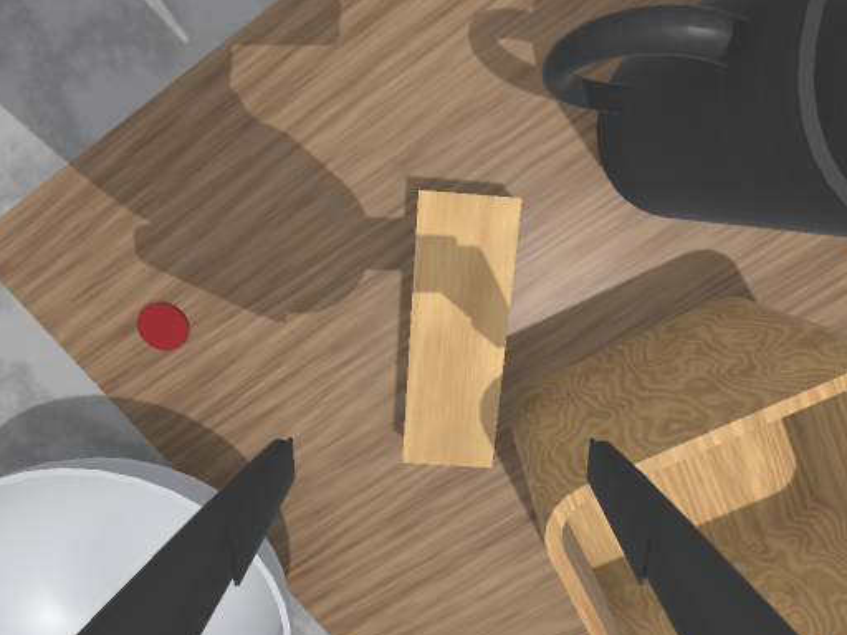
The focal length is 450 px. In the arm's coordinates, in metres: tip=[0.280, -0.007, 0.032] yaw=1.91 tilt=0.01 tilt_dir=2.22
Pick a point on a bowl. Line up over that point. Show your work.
Bowl: at (88, 558)
Spot straight below the gripper: (441, 370)
Error right in the picture ~ -0.183 m
Error up in the picture ~ -0.111 m
Picture right, in the arm's axes = (cos(yaw), sin(yaw)) = (cos(1.91), sin(1.91)) = (-0.333, 0.943)
Picture up, in the arm's axes = (-sin(yaw), cos(yaw)) = (-0.943, -0.333)
Move = error right * picture right + error up * picture up = -0.183 * (-0.333, 0.943) + (-0.111) * (-0.943, -0.333) = (0.166, -0.136) m
New position = tip + move = (0.280, -0.007) + (0.166, -0.136) = (0.446, -0.143) m
Length of the move = sqrt(0.166**2 + (-0.136)**2) = 0.215 m
Already lined up (within 0.02 m)? 0.215 >= 0.02, so no
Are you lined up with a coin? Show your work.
Coin: at (162, 326)
Spot straight below the gripper: (441, 370)
Error right in the picture ~ -0.128 m
Error up in the picture ~ 0.015 m
Picture right, in the arm's axes = (cos(yaw), sin(yaw)) = (cos(1.91), sin(1.91)) = (-0.333, 0.943)
Picture up, in the arm's axes = (-sin(yaw), cos(yaw)) = (-0.943, -0.333)
Move = error right * picture right + error up * picture up = -0.128 * (-0.333, 0.943) + 0.015 * (-0.943, -0.333) = (0.028, -0.126) m
New position = tip + move = (0.280, -0.007) + (0.028, -0.126) = (0.308, -0.133) m
Length of the move = sqrt(0.028**2 + (-0.126)**2) = 0.129 m
Lined up (within 0.02 m)? 0.129 >= 0.02, so no
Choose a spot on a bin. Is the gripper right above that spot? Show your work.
Bin: at (750, 495)
Spot straight below the gripper: (441, 370)
Error right in the picture ~ 0.162 m
Error up in the picture ~ -0.077 m
Picture right, in the arm's axes = (cos(yaw), sin(yaw)) = (cos(1.91), sin(1.91)) = (-0.333, 0.943)
Picture up, in the arm's axes = (-sin(yaw), cos(yaw)) = (-0.943, -0.333)
Move = error right * picture right + error up * picture up = 0.162 * (-0.333, 0.943) + (-0.077) * (-0.943, -0.333) = (0.019, 0.178) m
New position = tip + move = (0.280, -0.007) + (0.019, 0.178) = (0.299, 0.171) m
Length of the move = sqrt(0.019**2 + 0.178**2) = 0.179 m
Lined up (within 0.02 m)? 0.179 >= 0.02, so no
